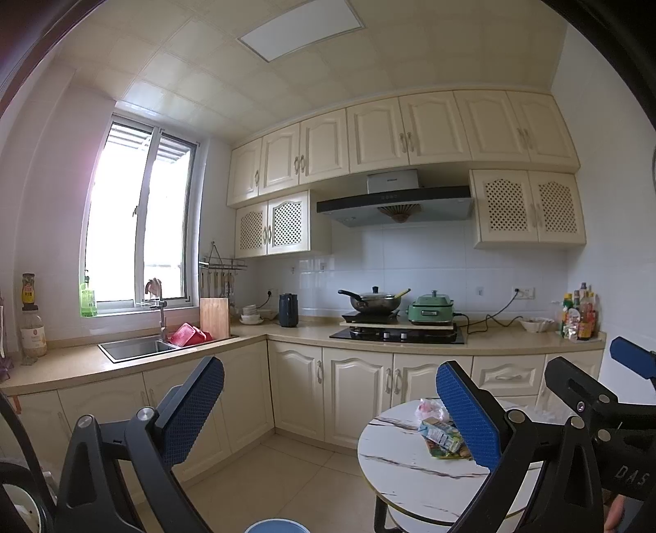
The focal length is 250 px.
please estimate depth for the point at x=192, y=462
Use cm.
114.8 centimeters
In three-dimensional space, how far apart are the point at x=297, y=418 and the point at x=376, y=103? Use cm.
241.6 centimeters
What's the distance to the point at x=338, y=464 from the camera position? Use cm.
145.1 centimeters
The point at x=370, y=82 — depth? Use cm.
146.1 centimeters
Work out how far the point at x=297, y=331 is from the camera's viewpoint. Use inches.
74.3 inches
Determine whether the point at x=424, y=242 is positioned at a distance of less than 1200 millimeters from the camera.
No
